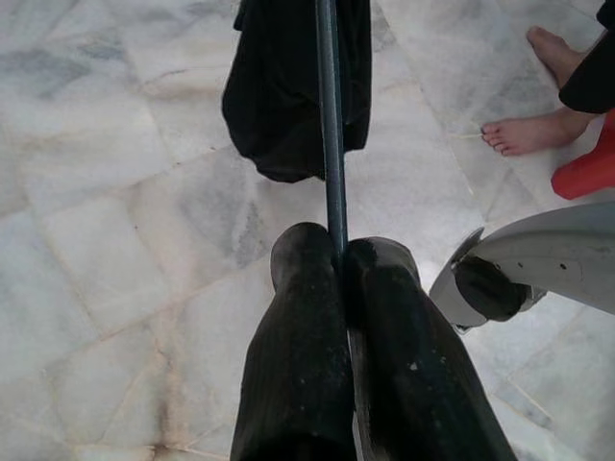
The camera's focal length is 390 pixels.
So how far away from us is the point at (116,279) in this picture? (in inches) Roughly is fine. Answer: Measured from the camera, the point at (116,279) is 29 in away.
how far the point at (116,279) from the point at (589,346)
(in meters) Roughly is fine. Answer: Between the point at (116,279) and the point at (589,346), the distance is 1.02 m.
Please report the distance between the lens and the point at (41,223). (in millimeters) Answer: The point at (41,223) lies at roughly 728 mm from the camera.
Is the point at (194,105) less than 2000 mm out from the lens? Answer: yes
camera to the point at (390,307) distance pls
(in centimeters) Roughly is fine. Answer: The point at (390,307) sits 7 cm from the camera.
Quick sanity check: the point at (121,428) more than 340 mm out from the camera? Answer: yes
